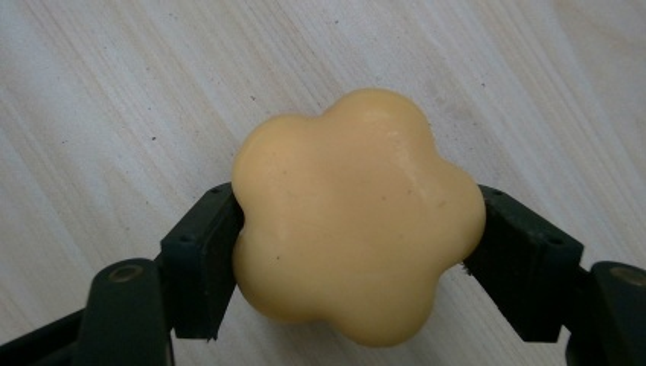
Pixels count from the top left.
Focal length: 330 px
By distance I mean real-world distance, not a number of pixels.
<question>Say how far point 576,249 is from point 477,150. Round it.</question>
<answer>about 0.07 meters</answer>
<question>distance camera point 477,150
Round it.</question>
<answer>about 0.13 meters</answer>
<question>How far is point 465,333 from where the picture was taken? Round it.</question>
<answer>about 0.12 meters</answer>
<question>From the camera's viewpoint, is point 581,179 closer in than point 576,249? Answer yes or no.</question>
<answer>no</answer>
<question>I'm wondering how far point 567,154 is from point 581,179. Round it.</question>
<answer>about 0.01 meters</answer>
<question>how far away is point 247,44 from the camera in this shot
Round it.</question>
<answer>about 0.12 meters</answer>
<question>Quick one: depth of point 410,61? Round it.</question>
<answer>about 0.13 meters</answer>
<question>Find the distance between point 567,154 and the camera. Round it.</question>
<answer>about 0.13 meters</answer>
